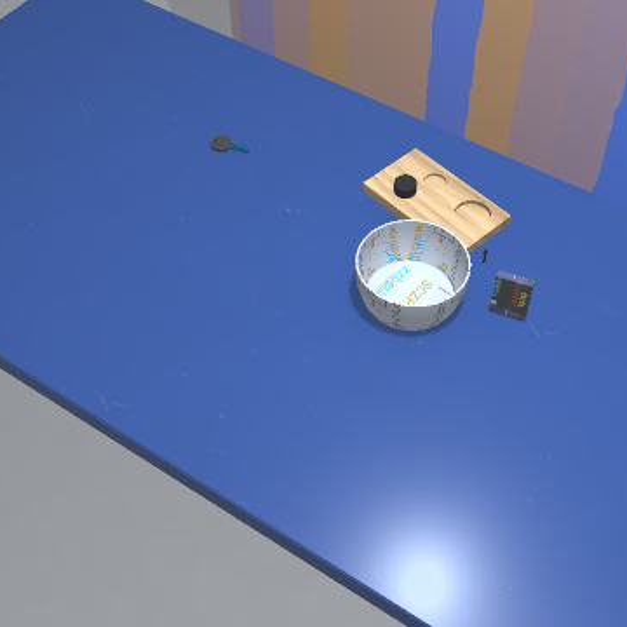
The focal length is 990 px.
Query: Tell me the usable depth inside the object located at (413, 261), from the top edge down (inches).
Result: 2.1
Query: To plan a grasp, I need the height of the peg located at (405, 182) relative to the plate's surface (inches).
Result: 0.5
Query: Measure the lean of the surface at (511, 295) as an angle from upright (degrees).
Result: 0
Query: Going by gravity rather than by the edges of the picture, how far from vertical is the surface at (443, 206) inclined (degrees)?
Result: 90
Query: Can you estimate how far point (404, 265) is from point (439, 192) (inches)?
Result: 4.3
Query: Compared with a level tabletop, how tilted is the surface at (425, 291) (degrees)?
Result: 0
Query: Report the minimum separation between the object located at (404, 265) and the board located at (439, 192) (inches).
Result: 0.6
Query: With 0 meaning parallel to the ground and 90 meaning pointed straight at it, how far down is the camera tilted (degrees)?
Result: 52
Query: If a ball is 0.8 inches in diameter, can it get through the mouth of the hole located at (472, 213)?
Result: Yes.
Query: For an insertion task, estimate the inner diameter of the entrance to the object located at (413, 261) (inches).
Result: 4.4
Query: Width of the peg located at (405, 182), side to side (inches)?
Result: 1.0
